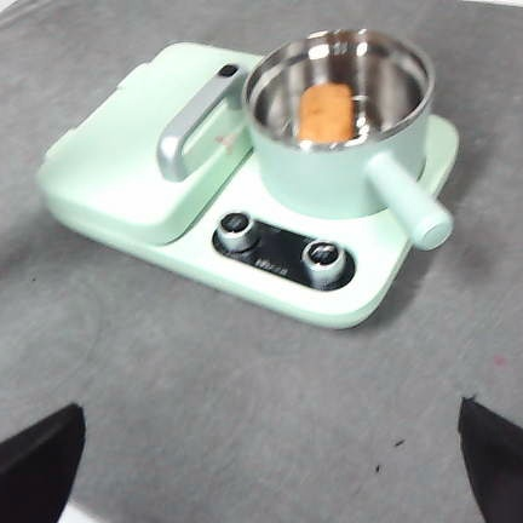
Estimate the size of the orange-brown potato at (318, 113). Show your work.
Physical size ≈ 4.4 cm
Edges: (299, 113), (354, 113)
Size in the image = 354 − 299 = 55 px
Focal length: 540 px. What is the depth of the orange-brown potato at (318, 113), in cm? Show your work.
Distance = focal length × physical size / size in the image = 540 × 4.4 / 55 = 43.2 cm
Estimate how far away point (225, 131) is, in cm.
51.8
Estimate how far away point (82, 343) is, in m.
0.509
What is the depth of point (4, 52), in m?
0.849
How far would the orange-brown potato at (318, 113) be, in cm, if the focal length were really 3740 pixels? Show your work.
Distance = focal length × physical size / size in the image = 3740 × 4.4 / 55 = 299.2 cm
